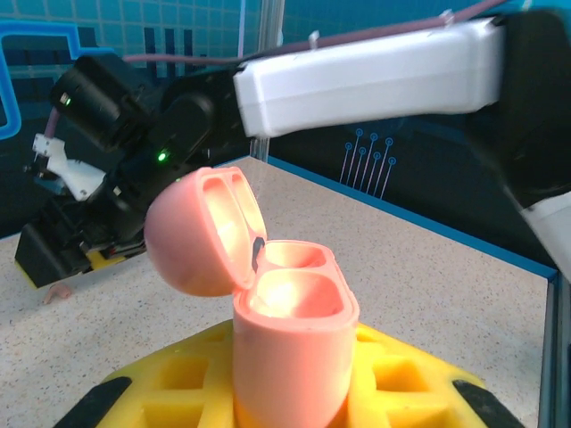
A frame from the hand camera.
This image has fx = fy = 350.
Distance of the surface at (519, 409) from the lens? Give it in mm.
Its depth is about 380 mm.
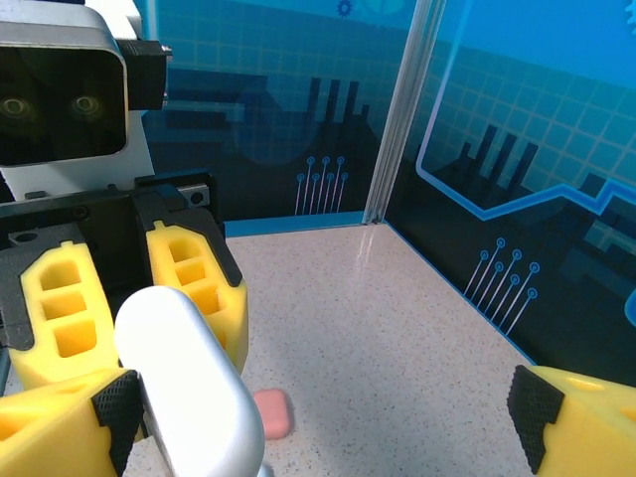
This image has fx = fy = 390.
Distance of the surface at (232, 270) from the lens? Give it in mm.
Its depth is about 140 mm.
